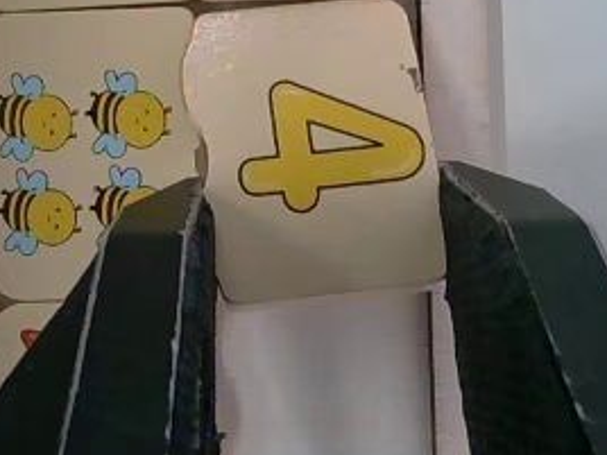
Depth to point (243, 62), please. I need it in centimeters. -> It's about 10.5 centimeters away.
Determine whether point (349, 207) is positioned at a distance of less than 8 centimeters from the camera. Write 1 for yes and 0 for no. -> 0
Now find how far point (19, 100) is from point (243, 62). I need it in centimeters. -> It's about 2.8 centimeters.
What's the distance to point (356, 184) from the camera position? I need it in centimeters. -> 10.4 centimeters from the camera.
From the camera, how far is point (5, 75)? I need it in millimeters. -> That's 106 millimeters.
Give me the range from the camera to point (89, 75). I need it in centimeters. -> 10.7 centimeters, roughly.
